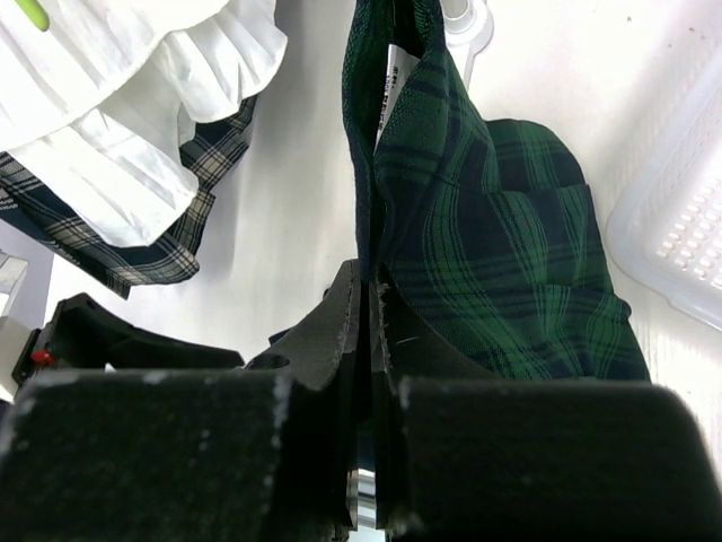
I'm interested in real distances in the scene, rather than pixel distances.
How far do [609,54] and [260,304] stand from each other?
48.5cm

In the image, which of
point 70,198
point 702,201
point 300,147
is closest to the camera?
point 70,198

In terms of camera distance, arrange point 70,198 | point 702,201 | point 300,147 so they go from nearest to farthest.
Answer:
point 70,198 < point 702,201 < point 300,147

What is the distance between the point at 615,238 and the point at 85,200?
17.57 inches

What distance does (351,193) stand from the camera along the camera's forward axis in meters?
0.542

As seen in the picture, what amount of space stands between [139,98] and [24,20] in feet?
0.296

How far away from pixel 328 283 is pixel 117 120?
296mm

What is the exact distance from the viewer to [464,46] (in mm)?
487

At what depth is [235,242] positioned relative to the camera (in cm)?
56.6

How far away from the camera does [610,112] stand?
454mm

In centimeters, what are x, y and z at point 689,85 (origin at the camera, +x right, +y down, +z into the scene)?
(31.7, -13.7, 43.1)

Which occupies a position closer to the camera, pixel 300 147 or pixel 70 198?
pixel 70 198

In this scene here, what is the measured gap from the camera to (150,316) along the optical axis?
1.961ft

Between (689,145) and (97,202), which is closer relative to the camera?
(97,202)

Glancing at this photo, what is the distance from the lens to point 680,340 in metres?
0.376

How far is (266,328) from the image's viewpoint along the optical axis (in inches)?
21.07

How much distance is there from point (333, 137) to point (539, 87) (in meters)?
0.250

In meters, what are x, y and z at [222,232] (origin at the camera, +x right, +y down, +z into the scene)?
(-0.191, 0.001, 0.579)

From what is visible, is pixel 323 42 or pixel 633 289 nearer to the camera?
pixel 633 289

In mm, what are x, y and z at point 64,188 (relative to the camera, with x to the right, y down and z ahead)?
(-191, -25, 273)

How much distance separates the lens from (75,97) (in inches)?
10.10

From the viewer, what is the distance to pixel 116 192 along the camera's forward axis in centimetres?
28.5

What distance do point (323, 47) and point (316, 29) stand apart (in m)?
0.034
